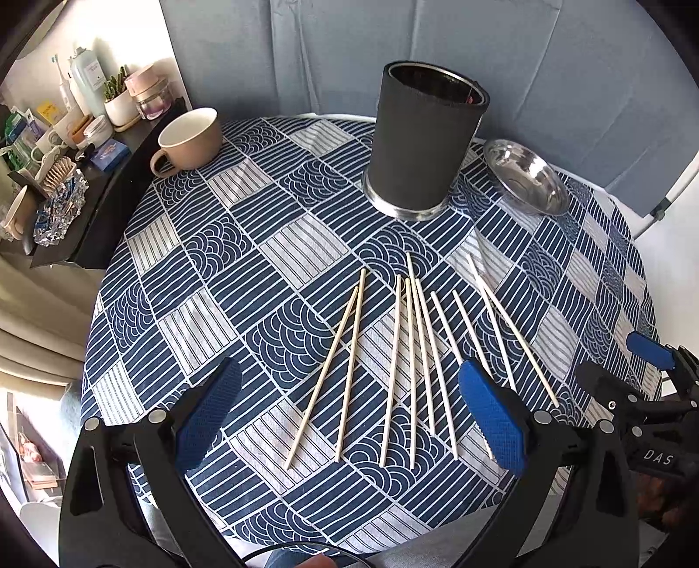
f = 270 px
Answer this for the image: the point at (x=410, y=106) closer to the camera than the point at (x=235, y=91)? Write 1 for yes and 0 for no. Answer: 1
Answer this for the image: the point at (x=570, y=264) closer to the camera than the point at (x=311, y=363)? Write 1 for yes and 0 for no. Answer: 0
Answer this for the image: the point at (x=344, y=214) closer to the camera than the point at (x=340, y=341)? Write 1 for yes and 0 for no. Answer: 0
